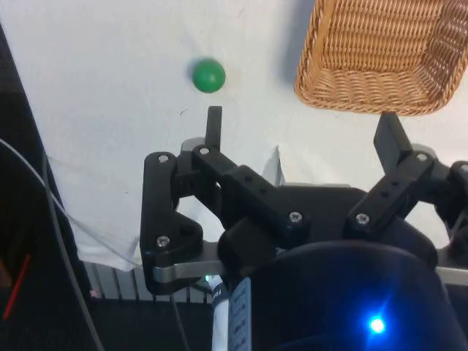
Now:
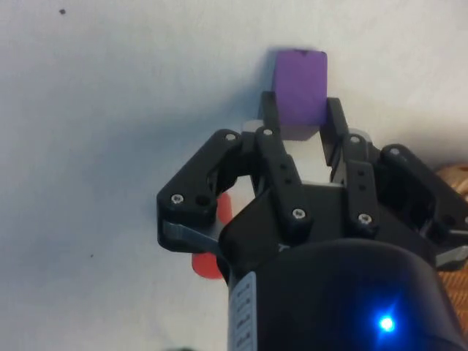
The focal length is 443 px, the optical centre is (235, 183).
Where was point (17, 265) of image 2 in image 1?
out of view
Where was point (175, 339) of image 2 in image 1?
[200, 46]
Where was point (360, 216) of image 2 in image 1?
moved
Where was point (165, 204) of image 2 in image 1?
moved
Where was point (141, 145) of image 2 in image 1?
out of view
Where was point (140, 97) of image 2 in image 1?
out of view
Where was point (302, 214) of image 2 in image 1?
moved
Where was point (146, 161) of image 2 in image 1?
out of view
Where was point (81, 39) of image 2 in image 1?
out of view
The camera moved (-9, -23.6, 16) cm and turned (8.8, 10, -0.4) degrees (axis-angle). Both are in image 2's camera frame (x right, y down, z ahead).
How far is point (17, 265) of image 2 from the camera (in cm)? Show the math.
Match in image 1: out of view, so can't triangulate
Depth ≈ 34.4 cm
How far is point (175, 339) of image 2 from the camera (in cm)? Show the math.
Match in image 1: (200, 46)
Lens distortion: small
Corrected for the turn = (200, 46) rotated by (-8.8, -10, 0.4) degrees = (124, 115)
Disparity in y = 115 - 339 = -224 px
Pixels from centre = 115 - 183 = -68 px
Depth = (focal length * move down - pixels from centre * move ahead) / disparity = (443 * (-23.6) - (-68) * 16) / (-224) = (-10454.8 - (-1088)) / (-224) = -9366.8 / (-224) = 41.8 cm
